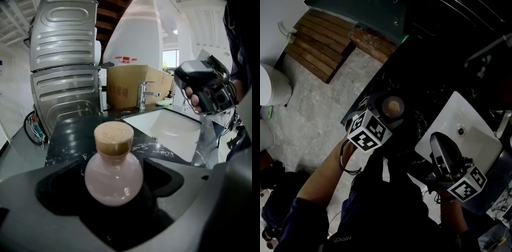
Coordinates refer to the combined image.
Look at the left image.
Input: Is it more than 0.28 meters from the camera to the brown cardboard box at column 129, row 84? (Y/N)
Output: Y.
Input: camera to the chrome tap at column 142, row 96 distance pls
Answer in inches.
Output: 17.7 inches.
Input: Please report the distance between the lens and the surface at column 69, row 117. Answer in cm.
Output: 48.1 centimeters.
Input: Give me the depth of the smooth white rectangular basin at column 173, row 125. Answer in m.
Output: 0.484 meters.
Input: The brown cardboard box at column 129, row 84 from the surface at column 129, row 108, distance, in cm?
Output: 23.1 centimeters.
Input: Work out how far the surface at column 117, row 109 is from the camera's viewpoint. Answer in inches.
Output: 17.3 inches.
